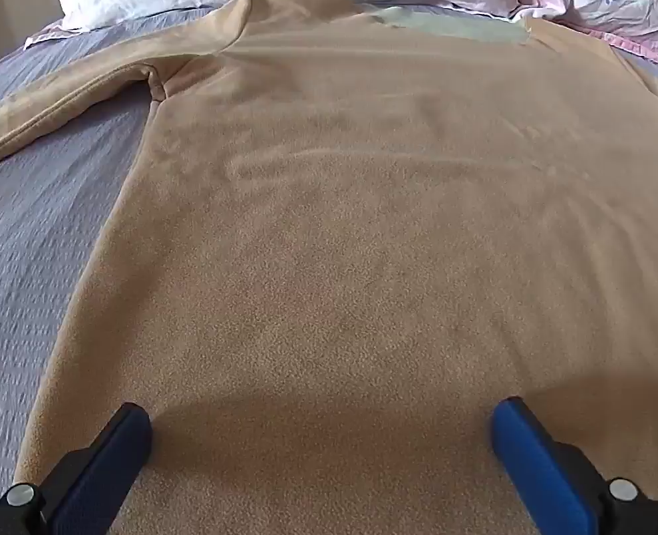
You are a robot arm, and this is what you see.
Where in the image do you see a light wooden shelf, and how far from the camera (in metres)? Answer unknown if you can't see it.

unknown

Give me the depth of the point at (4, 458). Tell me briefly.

Close to 0.099m.

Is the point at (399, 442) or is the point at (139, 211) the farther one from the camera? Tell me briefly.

The farther one is the point at (139, 211).

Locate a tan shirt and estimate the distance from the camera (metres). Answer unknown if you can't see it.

(390, 255), 0.156m

